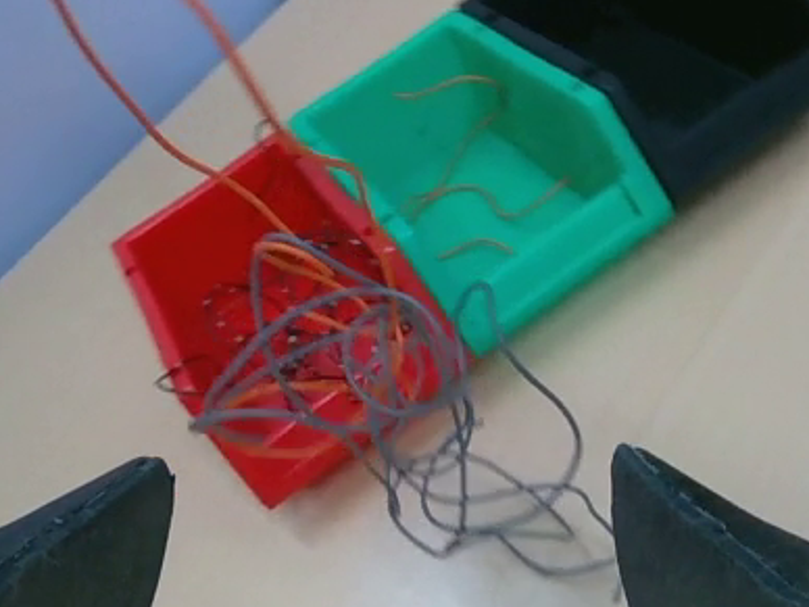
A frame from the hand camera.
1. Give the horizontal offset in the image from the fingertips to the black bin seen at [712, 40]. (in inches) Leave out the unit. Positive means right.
7.0
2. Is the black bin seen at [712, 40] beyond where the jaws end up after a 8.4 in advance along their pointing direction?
yes
